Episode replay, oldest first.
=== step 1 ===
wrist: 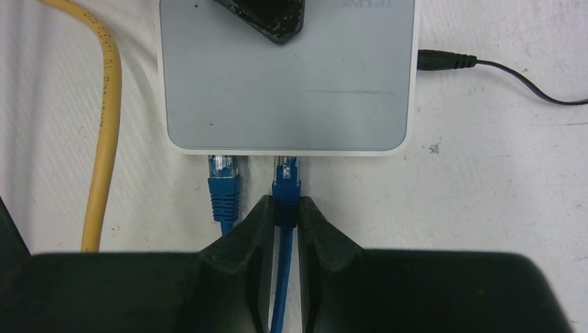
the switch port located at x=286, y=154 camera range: 5 inches
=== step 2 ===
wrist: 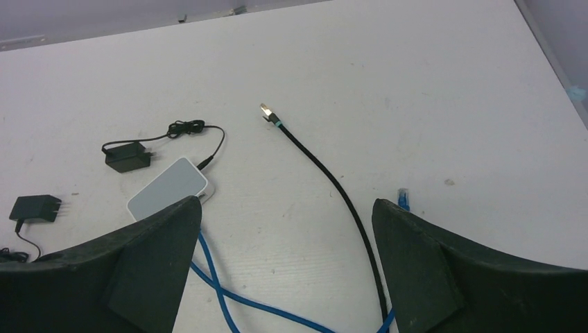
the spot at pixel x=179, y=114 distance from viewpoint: 19 inches
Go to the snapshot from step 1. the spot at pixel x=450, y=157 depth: 6 inches
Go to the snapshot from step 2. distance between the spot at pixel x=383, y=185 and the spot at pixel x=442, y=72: 8 inches
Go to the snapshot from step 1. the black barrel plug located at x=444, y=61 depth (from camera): 5 inches
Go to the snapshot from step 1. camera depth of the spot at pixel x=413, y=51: 5 inches
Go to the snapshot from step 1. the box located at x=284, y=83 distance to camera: 5 inches
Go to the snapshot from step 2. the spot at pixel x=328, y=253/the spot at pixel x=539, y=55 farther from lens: the spot at pixel x=539, y=55
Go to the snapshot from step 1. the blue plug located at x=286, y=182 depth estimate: 5 inches
